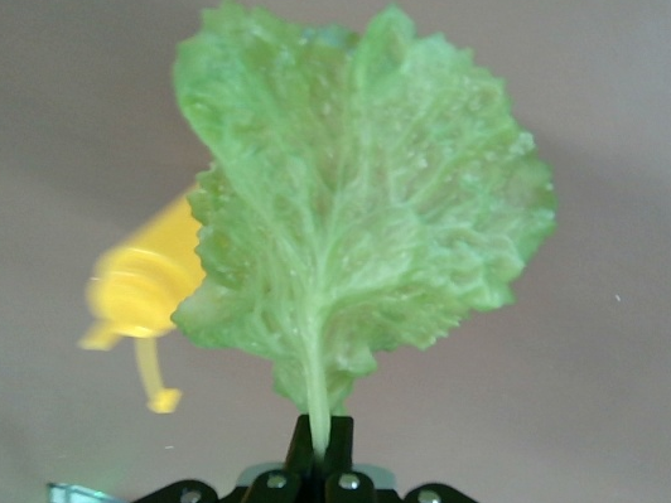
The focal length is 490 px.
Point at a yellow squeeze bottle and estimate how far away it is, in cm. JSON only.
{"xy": [143, 277], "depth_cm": 22.7}
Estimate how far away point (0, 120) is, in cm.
35.0
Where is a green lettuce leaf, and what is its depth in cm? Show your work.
Pixel: (372, 203)
Edge pixels: (197, 342), (453, 47)
Size in pixels = √((453 − 197)² + (342 − 47)²) = 391 px
Real size ≈ 11.2 cm
Depth = focal length × real size / size in pixels = 490 × 11.2 / 391 = 14.0 cm
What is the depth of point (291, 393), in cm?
14.5
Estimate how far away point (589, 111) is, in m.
0.303
